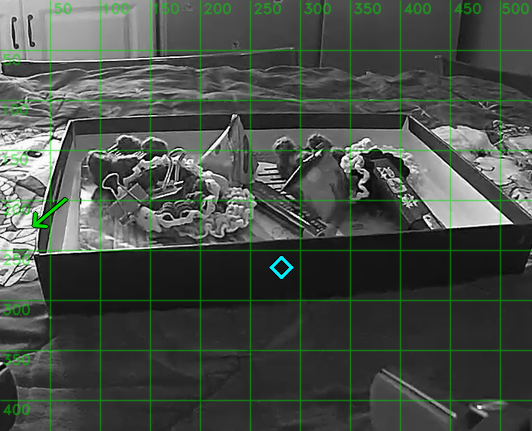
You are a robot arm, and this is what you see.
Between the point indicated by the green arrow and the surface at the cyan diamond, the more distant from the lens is the point indicated by the green arrow.
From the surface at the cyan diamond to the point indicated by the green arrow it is 190 millimeters.
